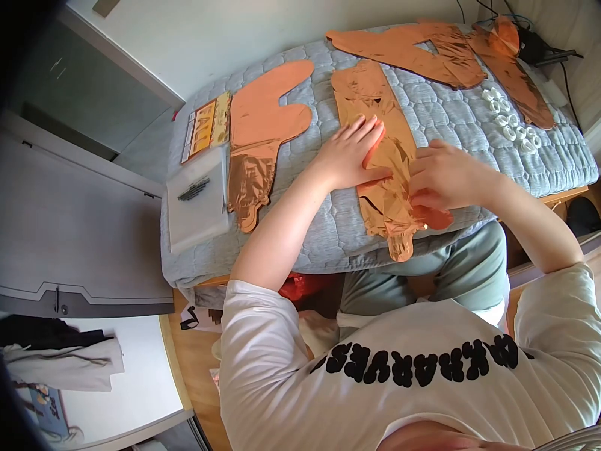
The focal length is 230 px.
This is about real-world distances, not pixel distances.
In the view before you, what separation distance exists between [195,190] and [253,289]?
0.975 feet

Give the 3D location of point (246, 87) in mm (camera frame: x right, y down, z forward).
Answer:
(-158, -375, 538)

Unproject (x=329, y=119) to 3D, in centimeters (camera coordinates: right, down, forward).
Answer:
(5.2, -21.4, 43.0)

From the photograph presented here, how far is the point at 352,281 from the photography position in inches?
22.95

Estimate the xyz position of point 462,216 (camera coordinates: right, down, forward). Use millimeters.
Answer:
(269, -19, 315)

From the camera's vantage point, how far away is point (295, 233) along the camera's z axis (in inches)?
14.60

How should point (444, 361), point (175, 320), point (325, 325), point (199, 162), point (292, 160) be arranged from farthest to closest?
1. point (175, 320)
2. point (325, 325)
3. point (199, 162)
4. point (292, 160)
5. point (444, 361)

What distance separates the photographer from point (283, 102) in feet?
1.583

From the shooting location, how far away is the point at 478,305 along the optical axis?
0.370 m

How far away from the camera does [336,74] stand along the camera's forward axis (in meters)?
0.439

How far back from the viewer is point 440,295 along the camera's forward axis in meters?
0.448

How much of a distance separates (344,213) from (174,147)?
0.549 m

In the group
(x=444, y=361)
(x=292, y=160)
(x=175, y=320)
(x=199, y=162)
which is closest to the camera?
(x=444, y=361)

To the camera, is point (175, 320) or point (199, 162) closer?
point (199, 162)

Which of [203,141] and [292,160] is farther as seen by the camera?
[203,141]

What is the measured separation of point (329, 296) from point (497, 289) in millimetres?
848

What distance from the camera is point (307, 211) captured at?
36.9cm

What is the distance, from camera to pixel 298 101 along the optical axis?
47.1 centimetres

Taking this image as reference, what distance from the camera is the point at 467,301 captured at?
38.2 centimetres

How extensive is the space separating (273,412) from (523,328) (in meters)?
0.381

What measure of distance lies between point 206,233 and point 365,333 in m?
0.374

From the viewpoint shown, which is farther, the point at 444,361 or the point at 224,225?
the point at 224,225

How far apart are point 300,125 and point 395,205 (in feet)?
0.837
